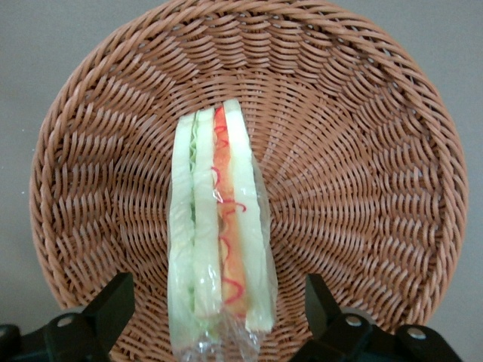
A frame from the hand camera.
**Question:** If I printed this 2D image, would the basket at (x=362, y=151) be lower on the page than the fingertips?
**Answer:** no

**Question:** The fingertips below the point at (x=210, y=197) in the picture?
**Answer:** yes

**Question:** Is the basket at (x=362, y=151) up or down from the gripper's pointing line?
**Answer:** up

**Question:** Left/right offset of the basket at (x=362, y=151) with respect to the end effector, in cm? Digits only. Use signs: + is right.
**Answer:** 10.6

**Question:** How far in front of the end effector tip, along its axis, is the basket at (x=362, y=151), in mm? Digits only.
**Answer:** 78

